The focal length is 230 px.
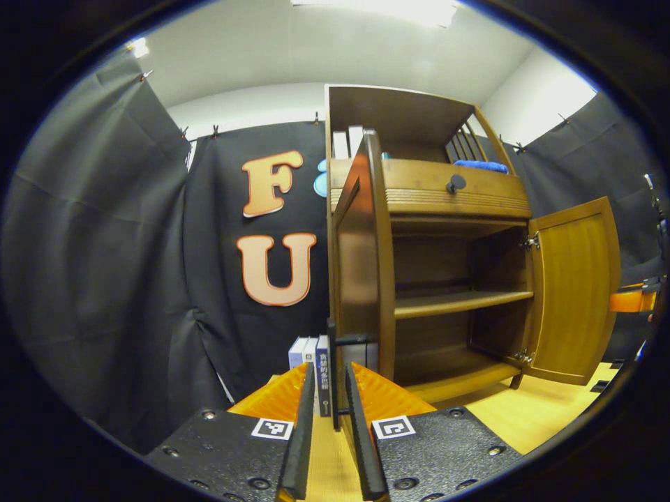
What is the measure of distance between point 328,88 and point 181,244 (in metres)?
0.881

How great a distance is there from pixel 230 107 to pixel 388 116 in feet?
4.624

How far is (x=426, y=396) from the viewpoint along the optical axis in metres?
0.440

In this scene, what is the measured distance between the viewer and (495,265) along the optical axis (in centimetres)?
60.6

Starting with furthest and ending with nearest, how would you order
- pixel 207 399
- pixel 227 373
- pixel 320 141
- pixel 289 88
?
1. pixel 289 88
2. pixel 320 141
3. pixel 227 373
4. pixel 207 399

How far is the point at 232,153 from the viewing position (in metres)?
0.913

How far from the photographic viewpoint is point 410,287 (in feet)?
2.511

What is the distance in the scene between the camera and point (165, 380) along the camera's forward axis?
48.2 centimetres

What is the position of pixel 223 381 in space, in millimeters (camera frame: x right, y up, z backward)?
(-475, -634, -719)

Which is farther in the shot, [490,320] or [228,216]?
[228,216]

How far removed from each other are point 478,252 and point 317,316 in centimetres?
66.7

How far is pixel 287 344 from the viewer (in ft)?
2.741

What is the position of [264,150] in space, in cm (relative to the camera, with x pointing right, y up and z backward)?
(-32.7, 53.3, -91.3)

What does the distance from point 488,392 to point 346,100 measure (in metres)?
1.167

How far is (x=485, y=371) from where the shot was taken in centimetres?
48.1

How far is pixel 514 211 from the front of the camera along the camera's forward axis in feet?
1.408

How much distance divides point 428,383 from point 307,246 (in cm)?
67.6

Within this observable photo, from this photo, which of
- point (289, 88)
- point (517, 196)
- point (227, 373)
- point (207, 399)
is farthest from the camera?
point (289, 88)

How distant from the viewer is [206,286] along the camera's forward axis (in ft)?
2.591

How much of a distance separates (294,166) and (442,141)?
0.684 m

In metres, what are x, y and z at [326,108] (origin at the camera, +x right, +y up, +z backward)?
(-0.022, 0.514, -0.575)

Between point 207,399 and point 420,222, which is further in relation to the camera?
point 207,399

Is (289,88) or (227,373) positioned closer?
(227,373)
